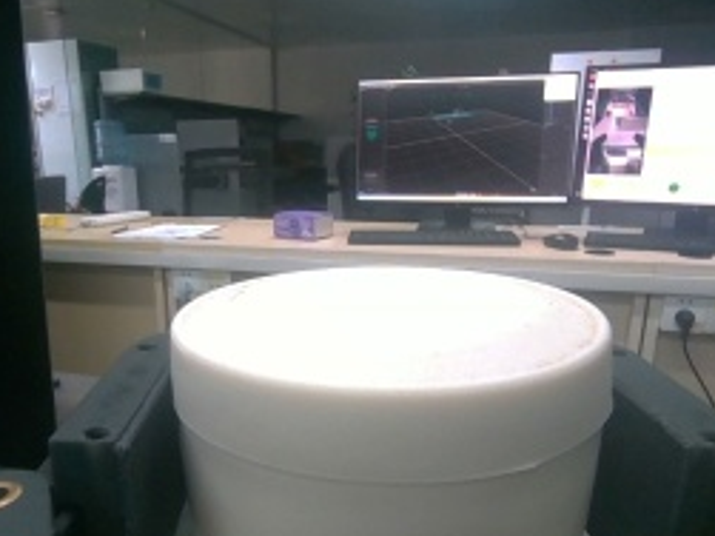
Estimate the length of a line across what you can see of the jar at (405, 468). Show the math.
Physical size ≈ 4.7 cm
Edge pixels: (186, 468), (593, 468)
Size in pixels = 593 − 186 = 407 px
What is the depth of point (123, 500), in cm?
6.9
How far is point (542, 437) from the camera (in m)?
0.062
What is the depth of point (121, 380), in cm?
8.3
